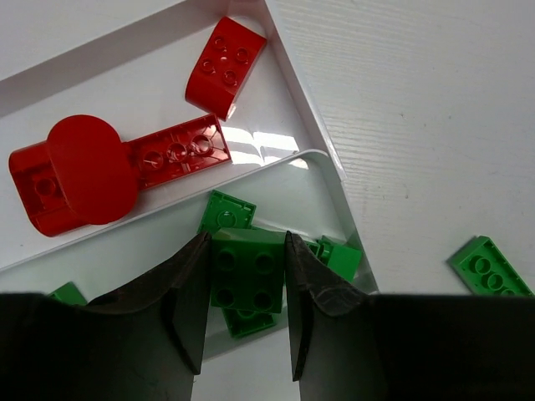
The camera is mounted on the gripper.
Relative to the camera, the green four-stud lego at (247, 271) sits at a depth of 14 cm.
